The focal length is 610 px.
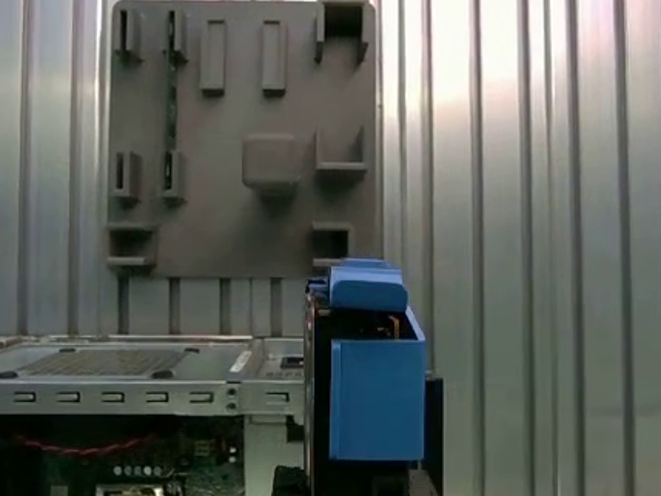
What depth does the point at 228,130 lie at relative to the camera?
18.45 inches

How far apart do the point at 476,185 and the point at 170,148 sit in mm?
241

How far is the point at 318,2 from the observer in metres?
0.44

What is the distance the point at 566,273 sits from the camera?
49.0 cm

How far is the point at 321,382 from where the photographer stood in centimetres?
13.2

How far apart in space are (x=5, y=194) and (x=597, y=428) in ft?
1.65

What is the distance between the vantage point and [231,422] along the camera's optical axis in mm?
454

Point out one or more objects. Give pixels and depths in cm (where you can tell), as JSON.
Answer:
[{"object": "grey fixture plate", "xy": [239, 136]}, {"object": "disk", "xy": [373, 376], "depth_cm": 12.5}]

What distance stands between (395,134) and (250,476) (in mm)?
284

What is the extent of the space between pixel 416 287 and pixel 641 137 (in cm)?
22.1

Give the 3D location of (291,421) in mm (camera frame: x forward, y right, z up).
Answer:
(311, -20, -88)

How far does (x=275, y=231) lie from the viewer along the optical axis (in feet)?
1.55

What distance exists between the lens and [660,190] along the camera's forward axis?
1.625ft

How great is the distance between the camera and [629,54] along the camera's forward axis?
49.7cm

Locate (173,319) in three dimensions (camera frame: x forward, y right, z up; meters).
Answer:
(0.476, -0.123, -0.056)
